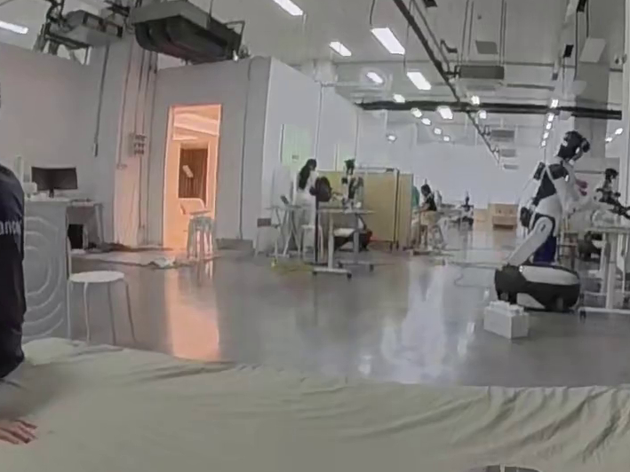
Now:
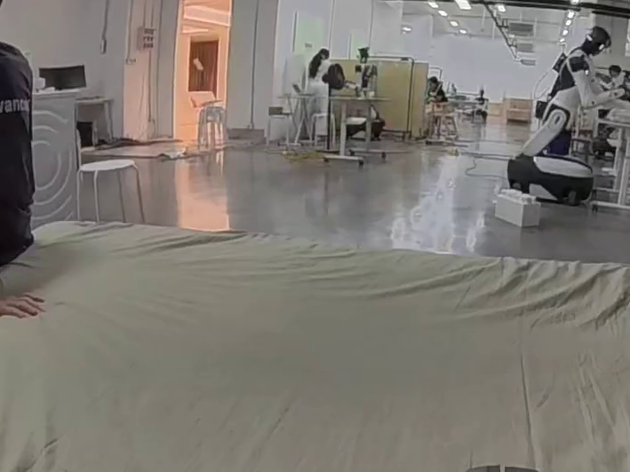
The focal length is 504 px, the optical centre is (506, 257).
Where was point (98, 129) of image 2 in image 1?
[88, 233]
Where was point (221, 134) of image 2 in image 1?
[211, 244]
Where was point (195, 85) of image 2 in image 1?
[184, 192]
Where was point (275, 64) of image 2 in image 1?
[264, 174]
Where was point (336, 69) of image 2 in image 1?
[323, 181]
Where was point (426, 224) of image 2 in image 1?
[415, 339]
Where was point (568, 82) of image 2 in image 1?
[549, 190]
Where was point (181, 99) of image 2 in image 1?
[171, 207]
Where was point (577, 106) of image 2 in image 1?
[560, 212]
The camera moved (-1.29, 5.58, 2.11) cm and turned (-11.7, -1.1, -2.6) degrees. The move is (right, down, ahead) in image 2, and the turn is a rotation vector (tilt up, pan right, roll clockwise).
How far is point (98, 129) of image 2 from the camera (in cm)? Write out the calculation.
In image 1: (88, 233)
Lens distortion: too large to triangulate
Depth ≈ 558.6 cm
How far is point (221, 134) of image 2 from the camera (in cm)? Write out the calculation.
In image 1: (211, 244)
Lens distortion: too large to triangulate
Depth ≈ 609.2 cm
